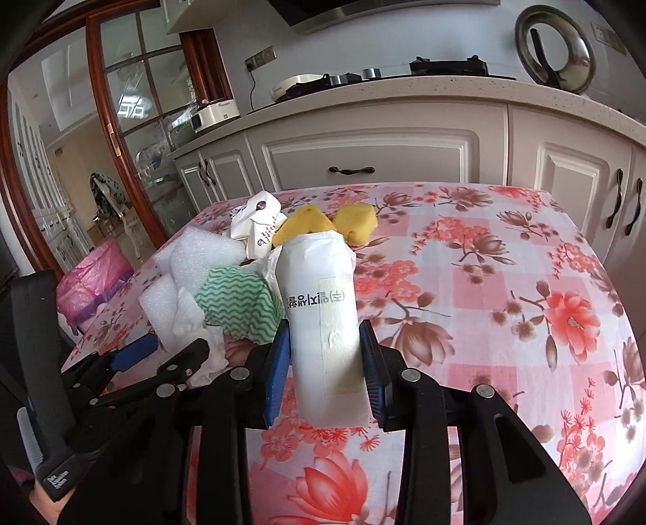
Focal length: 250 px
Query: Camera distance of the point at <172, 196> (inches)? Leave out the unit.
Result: 53.1
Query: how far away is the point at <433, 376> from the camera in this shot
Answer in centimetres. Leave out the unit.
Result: 15.5
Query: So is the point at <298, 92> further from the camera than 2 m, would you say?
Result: Nope.
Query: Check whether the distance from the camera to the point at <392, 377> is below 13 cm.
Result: Yep.
